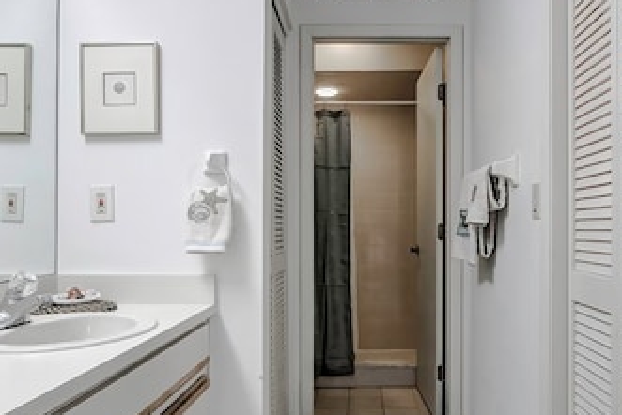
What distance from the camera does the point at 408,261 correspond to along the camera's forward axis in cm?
400

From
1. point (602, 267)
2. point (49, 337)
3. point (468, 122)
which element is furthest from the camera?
point (468, 122)

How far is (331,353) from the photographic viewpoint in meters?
3.63

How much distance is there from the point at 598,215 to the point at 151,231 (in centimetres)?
140

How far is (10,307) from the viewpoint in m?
1.35

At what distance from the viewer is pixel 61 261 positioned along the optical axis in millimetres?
1808

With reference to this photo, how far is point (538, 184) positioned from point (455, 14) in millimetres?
1412

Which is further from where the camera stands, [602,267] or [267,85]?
[267,85]

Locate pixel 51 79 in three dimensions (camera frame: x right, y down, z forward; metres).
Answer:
(-0.88, -0.44, 1.80)

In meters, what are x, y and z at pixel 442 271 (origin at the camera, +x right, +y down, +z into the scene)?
(0.73, 0.35, 2.70)

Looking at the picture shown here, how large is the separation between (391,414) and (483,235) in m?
1.41

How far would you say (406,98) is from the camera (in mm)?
4004

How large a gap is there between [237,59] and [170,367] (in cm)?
103

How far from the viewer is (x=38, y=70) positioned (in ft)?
5.73

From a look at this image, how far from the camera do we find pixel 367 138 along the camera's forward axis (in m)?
4.05

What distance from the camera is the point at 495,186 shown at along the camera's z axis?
192 cm

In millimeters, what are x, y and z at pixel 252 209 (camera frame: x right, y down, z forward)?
(-194, 7, 1753)

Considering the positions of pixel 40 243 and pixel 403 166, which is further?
pixel 403 166

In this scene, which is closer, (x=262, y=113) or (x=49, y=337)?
(x=49, y=337)

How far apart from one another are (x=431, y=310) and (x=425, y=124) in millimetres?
1113

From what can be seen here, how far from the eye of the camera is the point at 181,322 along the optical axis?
1.46m

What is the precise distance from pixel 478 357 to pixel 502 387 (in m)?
0.45

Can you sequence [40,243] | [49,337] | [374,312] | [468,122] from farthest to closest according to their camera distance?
1. [374,312]
2. [468,122]
3. [40,243]
4. [49,337]
